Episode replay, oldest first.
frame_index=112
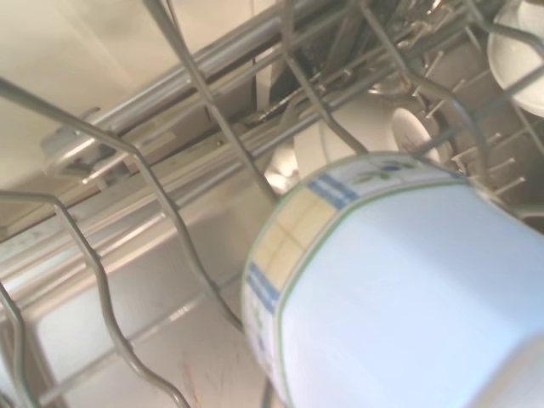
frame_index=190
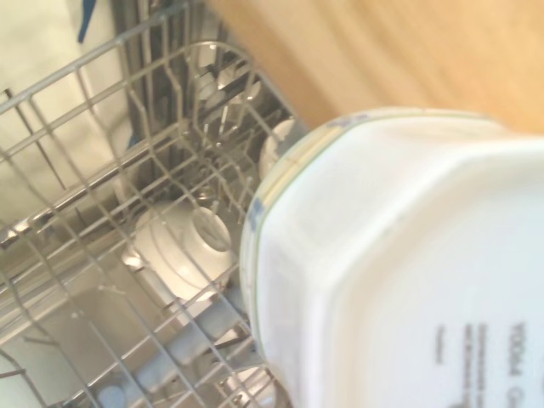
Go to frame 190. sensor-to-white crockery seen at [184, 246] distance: 27.1 inches
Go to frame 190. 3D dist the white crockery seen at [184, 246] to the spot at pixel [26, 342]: 9.6 inches
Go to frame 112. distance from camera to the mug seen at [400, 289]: 3.7 inches
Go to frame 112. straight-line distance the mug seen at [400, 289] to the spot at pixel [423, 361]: 0.6 inches
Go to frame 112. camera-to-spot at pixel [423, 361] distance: 3.3 inches
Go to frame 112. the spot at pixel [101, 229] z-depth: 18.2 inches
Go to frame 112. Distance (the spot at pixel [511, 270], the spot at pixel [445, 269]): 0.4 inches
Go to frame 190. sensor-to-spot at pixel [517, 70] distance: 8.4 inches
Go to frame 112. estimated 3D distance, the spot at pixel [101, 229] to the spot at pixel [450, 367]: 16.7 inches
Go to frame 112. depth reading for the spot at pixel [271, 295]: 5.0 inches
